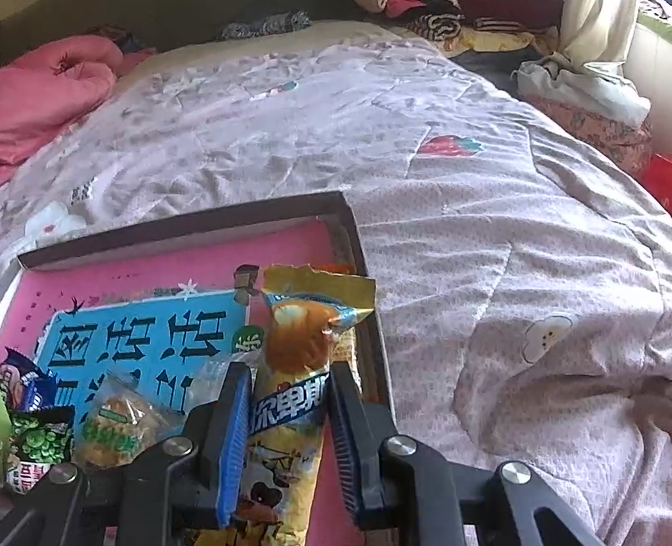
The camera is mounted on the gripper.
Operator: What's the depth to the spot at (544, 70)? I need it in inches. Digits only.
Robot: 44.9
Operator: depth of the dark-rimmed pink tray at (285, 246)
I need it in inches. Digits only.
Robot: 10.5
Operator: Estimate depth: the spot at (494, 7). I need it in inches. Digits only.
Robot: 49.1
